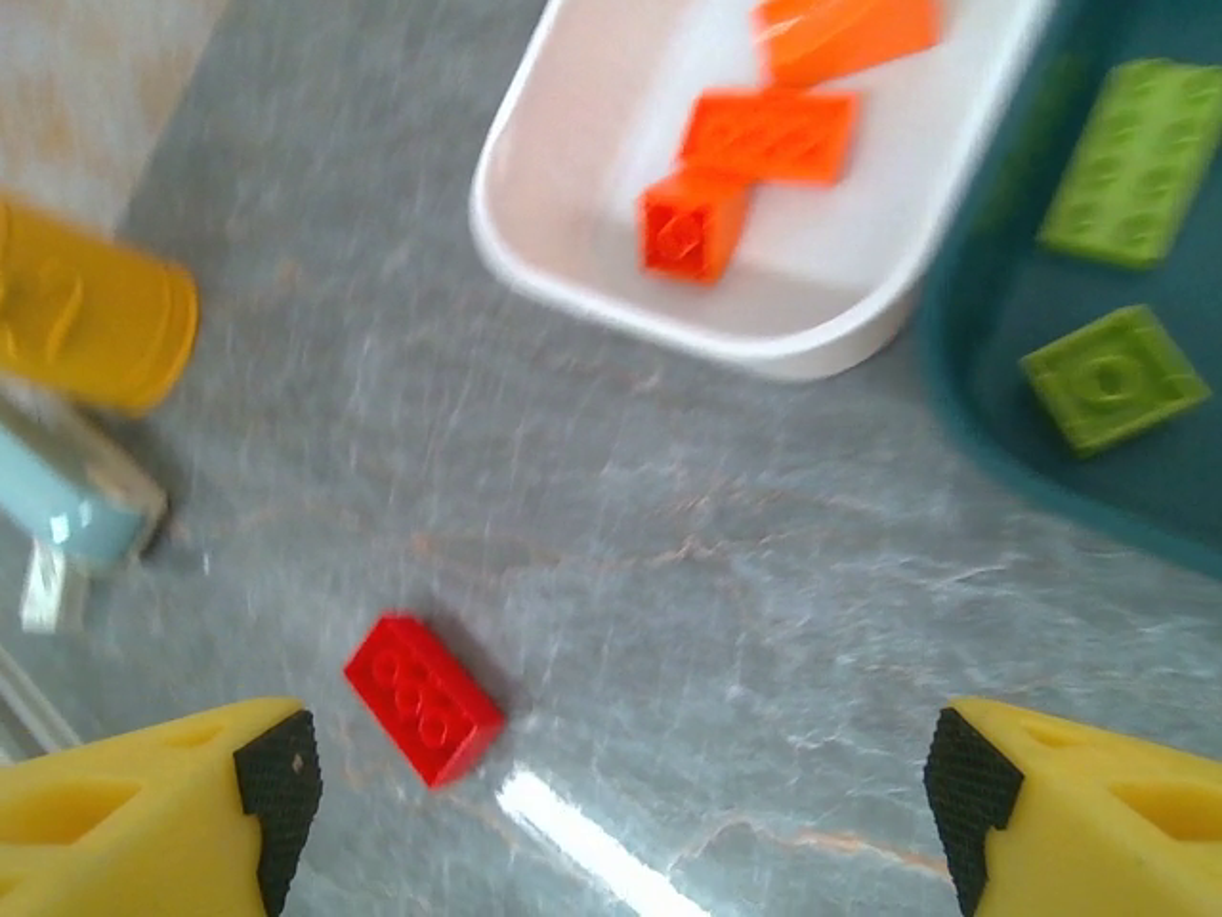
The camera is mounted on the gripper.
loose red brick position in the image: <424, 698>
teal bin pixel: <965, 287>
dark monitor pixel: Dark monitor not found
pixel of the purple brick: No purple brick in view
